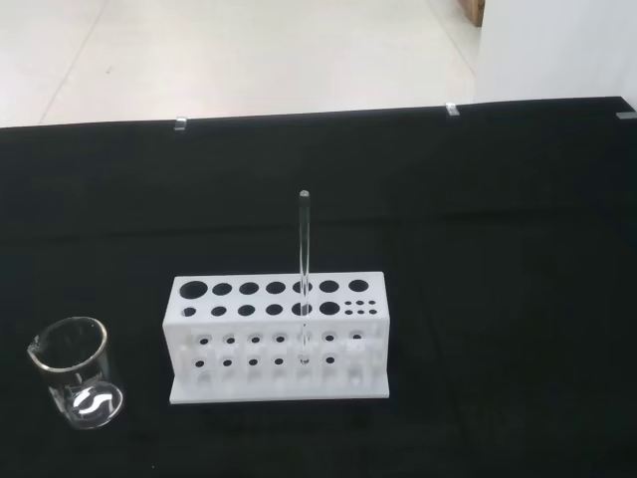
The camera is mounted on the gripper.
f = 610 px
* **measured depth of the white test tube rack located at (276, 338):** 640 mm
* **measured depth of the surface at (153, 284):** 781 mm
* **measured depth of the surface at (471, 204):** 913 mm
* **measured depth of the surface at (513, 115):** 1131 mm
* **measured depth of the surface at (402, 460):** 587 mm
